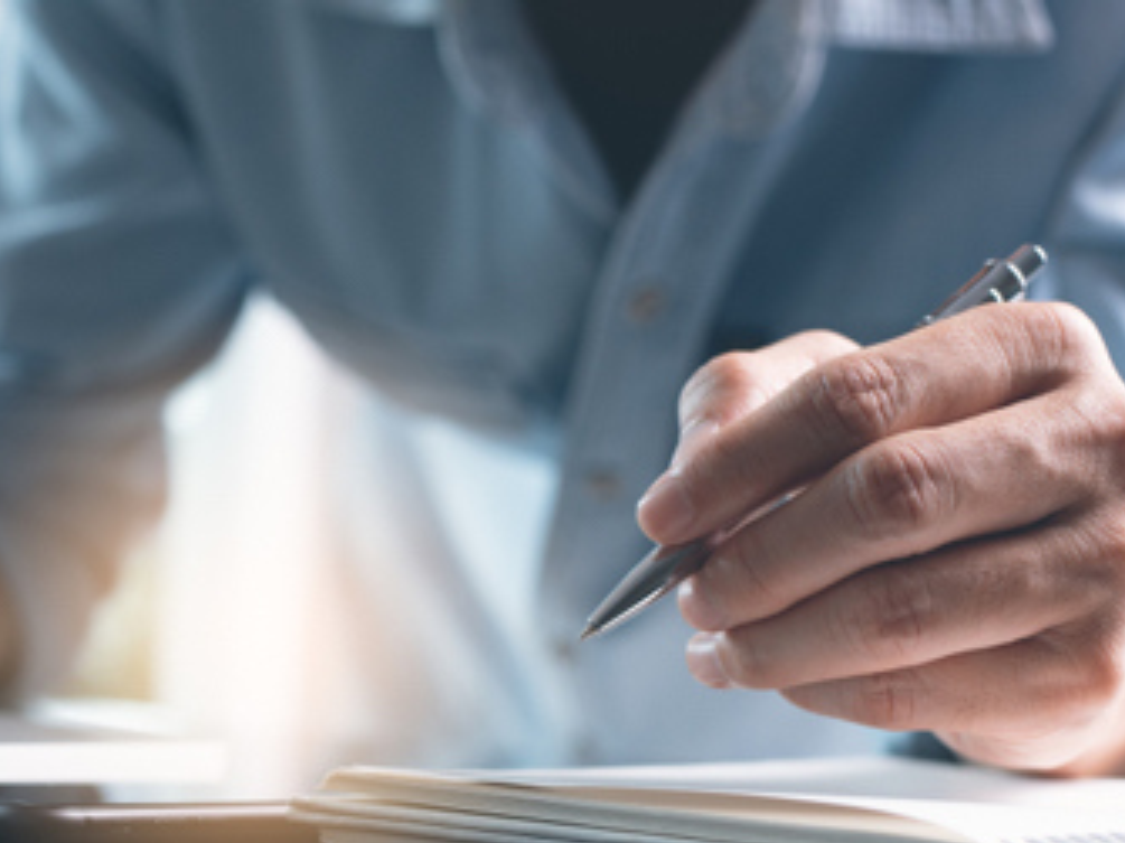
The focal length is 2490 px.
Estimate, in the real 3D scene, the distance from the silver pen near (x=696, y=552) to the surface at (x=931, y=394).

0.061m

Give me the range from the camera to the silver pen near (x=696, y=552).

0.542m

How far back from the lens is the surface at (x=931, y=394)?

0.541m

